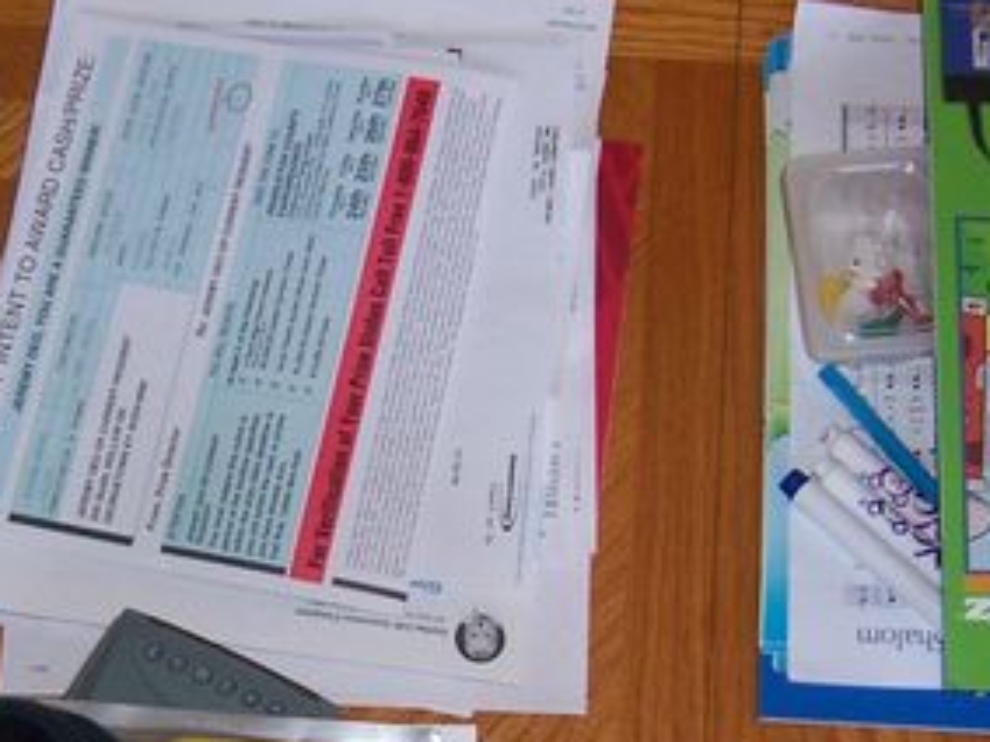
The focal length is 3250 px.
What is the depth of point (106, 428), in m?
1.333
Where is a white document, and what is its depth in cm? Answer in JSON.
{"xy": [295, 323], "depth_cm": 133.4}
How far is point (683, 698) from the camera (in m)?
1.296
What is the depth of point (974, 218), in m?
1.296
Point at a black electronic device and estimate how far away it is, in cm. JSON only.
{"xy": [187, 673], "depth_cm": 127.8}
